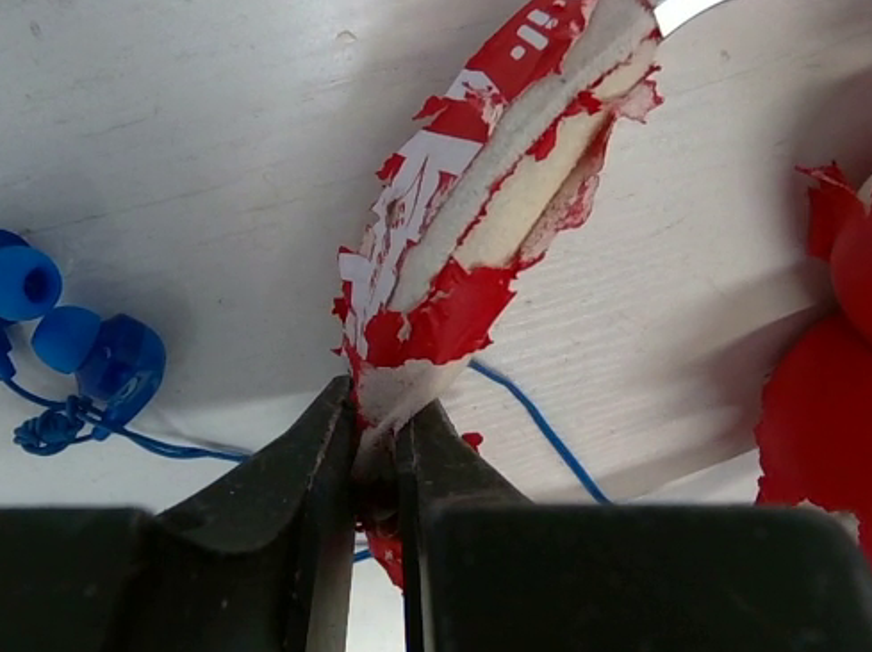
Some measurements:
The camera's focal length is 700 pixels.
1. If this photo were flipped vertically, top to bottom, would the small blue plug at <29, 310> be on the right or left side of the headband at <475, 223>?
left
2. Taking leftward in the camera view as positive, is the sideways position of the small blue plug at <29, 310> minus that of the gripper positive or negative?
positive
